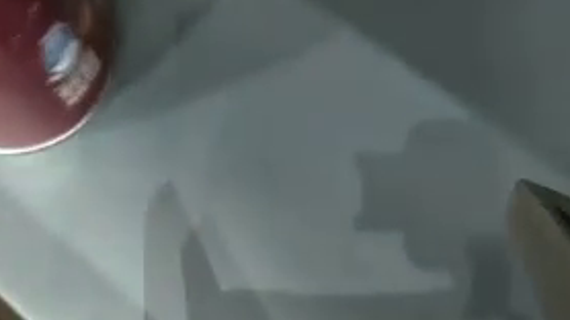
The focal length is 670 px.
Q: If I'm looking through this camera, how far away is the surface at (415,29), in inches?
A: 9.6 in or so.
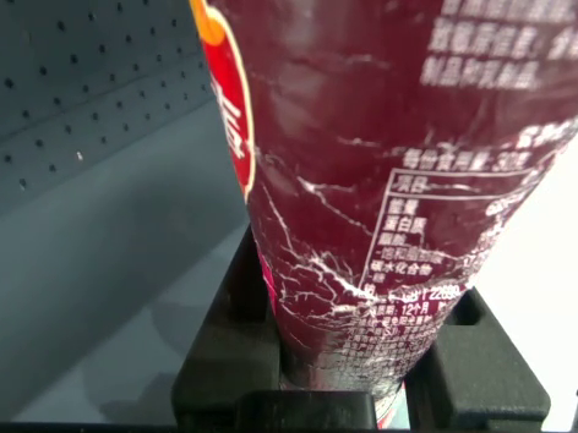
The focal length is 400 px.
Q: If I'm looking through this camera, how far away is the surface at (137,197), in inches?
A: 13.3 in or so.
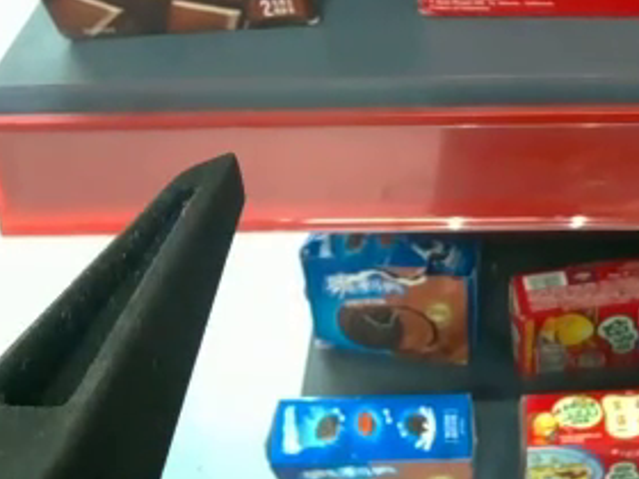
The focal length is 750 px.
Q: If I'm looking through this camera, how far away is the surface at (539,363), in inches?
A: 22.5 in or so.
